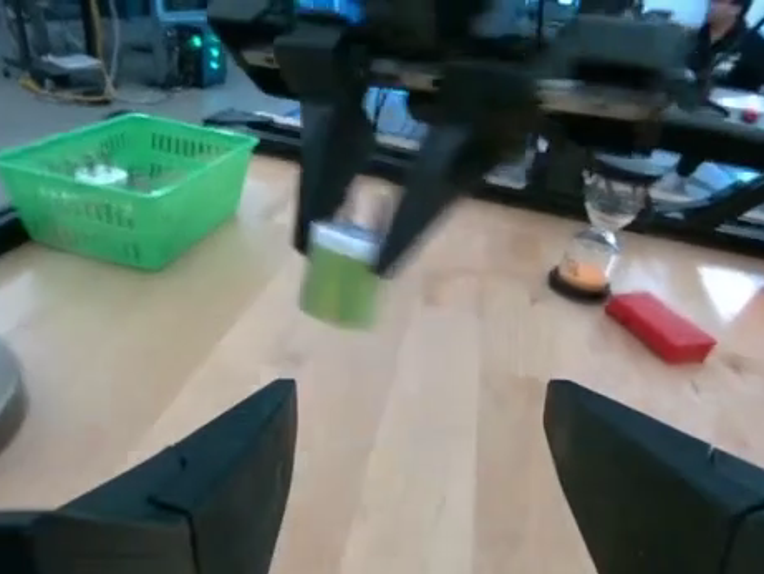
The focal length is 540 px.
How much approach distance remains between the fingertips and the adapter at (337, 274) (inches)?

3.9 inches.

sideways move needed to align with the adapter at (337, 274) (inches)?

0.9 inches left.

